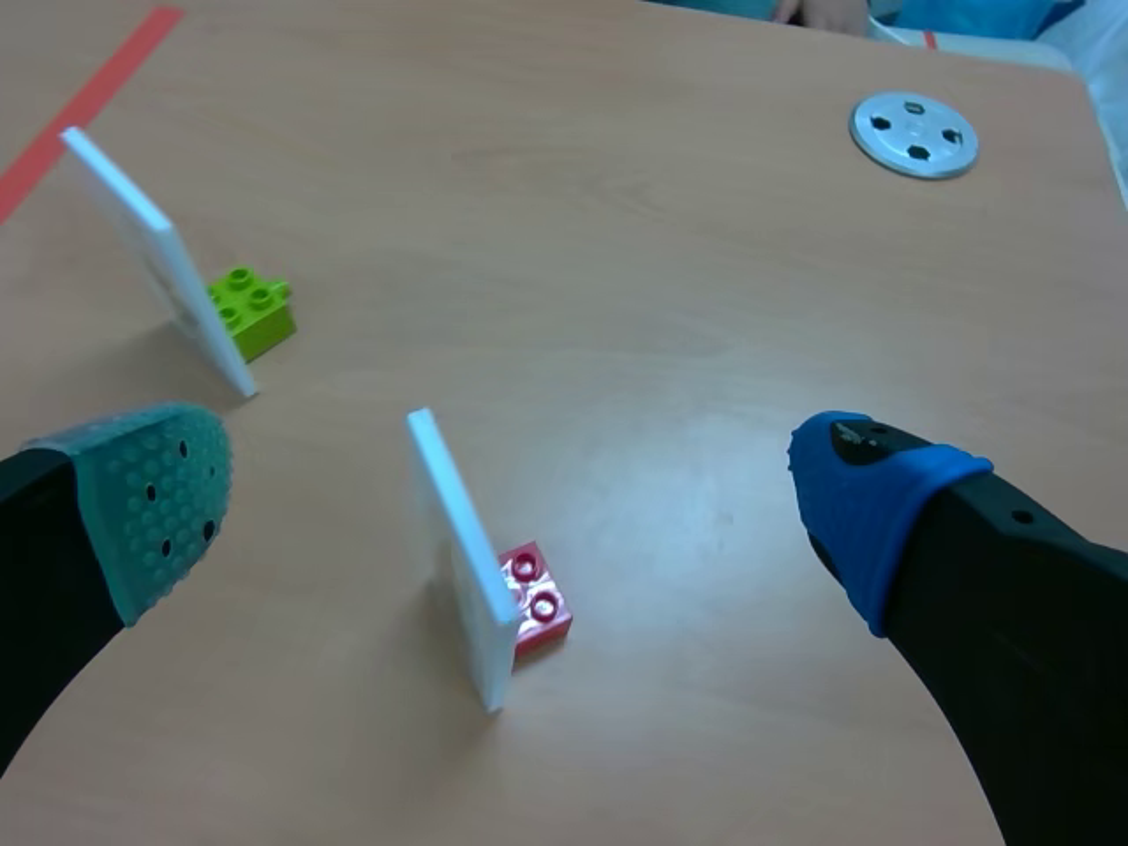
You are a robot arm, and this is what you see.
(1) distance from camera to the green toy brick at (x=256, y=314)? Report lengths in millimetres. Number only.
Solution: 300
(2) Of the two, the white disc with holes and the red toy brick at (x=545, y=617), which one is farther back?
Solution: white disc with holes
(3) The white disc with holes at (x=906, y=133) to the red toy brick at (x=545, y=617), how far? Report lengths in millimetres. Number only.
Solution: 372
